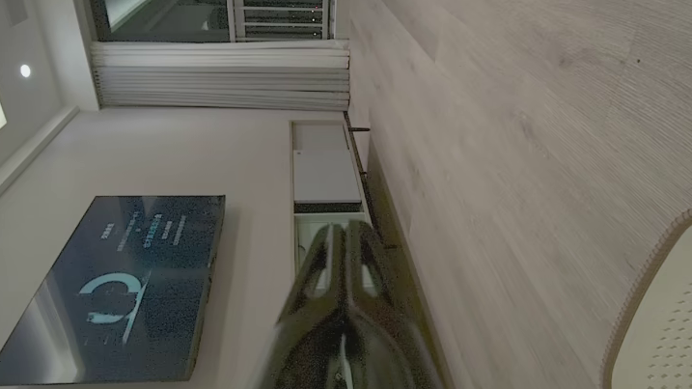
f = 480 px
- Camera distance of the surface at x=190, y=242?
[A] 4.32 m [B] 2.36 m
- [B] 2.36 m
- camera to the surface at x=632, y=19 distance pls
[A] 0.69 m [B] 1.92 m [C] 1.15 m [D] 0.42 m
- [A] 0.69 m
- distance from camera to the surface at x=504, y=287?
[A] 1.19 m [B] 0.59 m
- [A] 1.19 m
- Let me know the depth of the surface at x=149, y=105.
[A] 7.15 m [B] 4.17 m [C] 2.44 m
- [B] 4.17 m
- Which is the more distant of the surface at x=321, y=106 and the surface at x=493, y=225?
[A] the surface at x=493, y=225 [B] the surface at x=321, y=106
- [B] the surface at x=321, y=106
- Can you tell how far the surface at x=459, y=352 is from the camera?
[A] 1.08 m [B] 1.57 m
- [B] 1.57 m
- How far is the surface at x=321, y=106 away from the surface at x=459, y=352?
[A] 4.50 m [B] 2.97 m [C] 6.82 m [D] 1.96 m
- [B] 2.97 m
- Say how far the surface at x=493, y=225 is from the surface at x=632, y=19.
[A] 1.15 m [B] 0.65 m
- [B] 0.65 m
